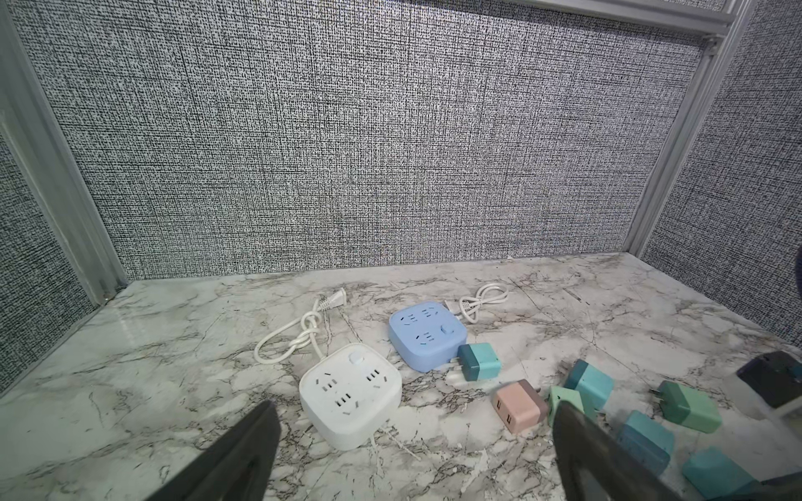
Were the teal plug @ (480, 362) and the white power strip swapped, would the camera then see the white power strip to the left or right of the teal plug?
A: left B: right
B
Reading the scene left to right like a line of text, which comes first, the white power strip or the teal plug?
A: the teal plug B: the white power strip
B
